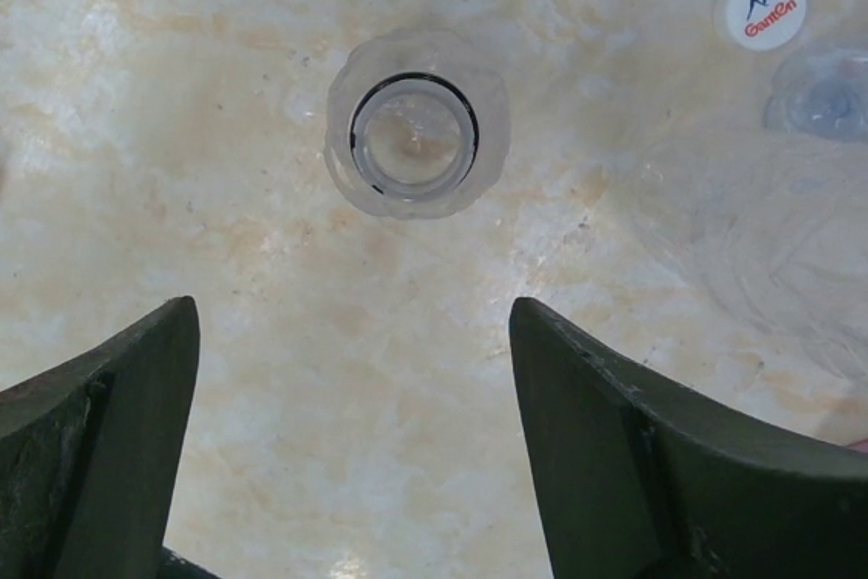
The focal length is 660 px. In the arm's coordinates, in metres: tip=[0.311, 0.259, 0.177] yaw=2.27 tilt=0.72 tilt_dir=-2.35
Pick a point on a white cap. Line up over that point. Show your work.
White cap: at (761, 11)
Going straight down, the gripper lands at: (389, 207)
Gap right in the image ≈ 0.150 m
Gap up in the image ≈ 0.085 m
Image right, in the arm's axes = (cos(yaw), sin(yaw)) = (cos(2.27), sin(2.27)) = (-0.644, 0.765)
Image up, in the arm's axes = (-sin(yaw), cos(yaw)) = (-0.765, -0.644)
Move = gap right × image right + gap up × image up = 0.150 × (-0.644, 0.765) + 0.085 × (-0.765, -0.644) = (-0.162, 0.060) m
Target = tip + move = (0.311, 0.259) + (-0.162, 0.060) = (0.149, 0.319) m
Length of the move = √((-0.162)² + 0.060²) = 0.173 m
Lined up already (within 0.02 m)? 0.173 ≥ 0.02, so no
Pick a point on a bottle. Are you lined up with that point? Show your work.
Bottle: at (847, 242)
Going straight down, the gripper lands at: (389, 207)
Gap right in the image ≈ 0.109 m
Gap up in the image ≈ 0.016 m (as if seen from straight overhead; perspective puts the point's pixel below the landing spot)
Image right, in the arm's axes = (cos(yaw), sin(yaw)) = (cos(2.27), sin(2.27)) = (-0.644, 0.765)
Image up, in the arm's axes = (-sin(yaw), cos(yaw)) = (-0.765, -0.644)
Move = gap right × image right + gap up × image up = 0.109 × (-0.644, 0.765) + 0.016 × (-0.765, -0.644) = (-0.082, 0.073) m
Target = tip + move = (0.311, 0.259) + (-0.082, 0.073) = (0.229, 0.332) m
Length of the move = √((-0.082)² + 0.073²) = 0.110 m
Lined up (within 0.02 m)? 0.110 ≥ 0.02, so no
